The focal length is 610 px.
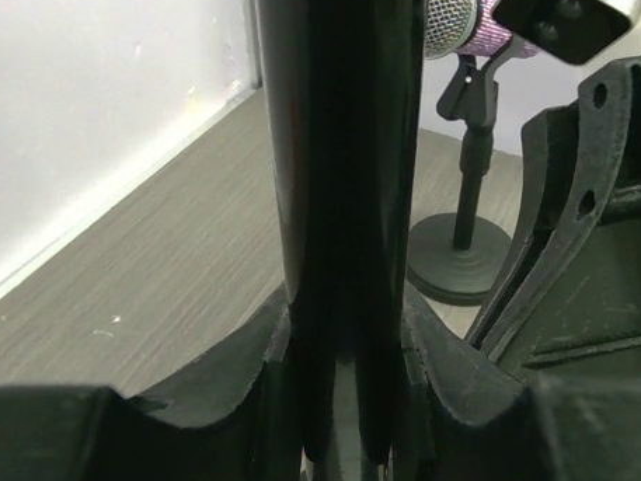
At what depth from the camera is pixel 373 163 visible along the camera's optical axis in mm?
73

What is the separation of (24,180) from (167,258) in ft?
0.469

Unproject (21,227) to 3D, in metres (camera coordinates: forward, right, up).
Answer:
(0.569, -0.273, 0.012)

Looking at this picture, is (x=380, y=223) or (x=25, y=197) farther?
(x=25, y=197)

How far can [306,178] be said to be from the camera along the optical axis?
0.075m

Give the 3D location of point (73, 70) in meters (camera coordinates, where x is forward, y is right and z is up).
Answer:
(0.558, -0.224, 0.155)

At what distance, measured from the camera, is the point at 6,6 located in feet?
1.585

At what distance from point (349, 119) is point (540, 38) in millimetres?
161

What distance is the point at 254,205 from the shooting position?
0.624 metres

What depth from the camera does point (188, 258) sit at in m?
0.572

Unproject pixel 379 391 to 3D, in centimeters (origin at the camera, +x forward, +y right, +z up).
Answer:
(10.3, 1.0, -2.5)

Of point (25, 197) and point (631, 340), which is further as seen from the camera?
point (25, 197)

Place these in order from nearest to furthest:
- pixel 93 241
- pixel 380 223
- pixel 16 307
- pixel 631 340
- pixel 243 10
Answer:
pixel 380 223
pixel 631 340
pixel 16 307
pixel 93 241
pixel 243 10

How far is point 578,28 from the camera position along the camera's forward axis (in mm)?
192

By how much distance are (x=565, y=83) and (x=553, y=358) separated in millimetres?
535

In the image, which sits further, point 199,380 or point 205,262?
point 205,262

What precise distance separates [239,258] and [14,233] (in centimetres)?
20.3

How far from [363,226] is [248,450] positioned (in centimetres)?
3.1

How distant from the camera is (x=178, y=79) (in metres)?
0.686

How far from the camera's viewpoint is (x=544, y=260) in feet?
0.546

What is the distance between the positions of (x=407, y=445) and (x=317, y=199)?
0.044 m

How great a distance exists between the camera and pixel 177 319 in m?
0.522

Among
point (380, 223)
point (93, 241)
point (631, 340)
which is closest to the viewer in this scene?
point (380, 223)
